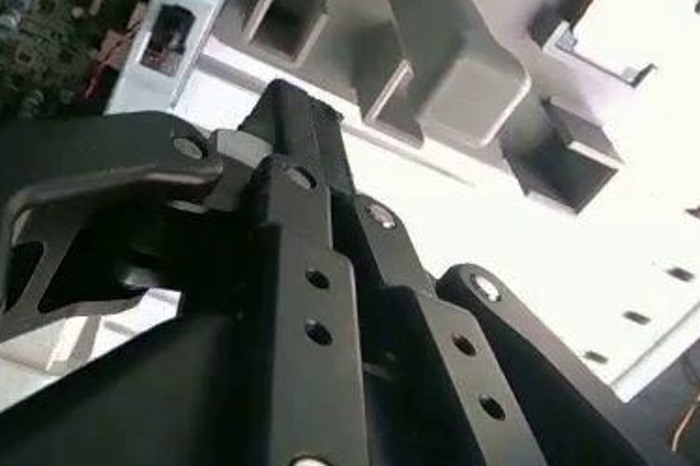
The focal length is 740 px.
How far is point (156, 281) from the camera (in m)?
0.110
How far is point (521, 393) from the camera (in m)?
0.104
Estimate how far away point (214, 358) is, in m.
0.082
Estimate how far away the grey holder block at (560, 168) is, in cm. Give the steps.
Physical size ≈ 4.6 cm
Endpoints: (541, 199), (591, 122)
Apparent size = √((591 - 541)² + (199 - 122)²) = 92 px
Distance = focal length · physical size / apparent size = 740 · 4.6 / 92 = 37.0 cm
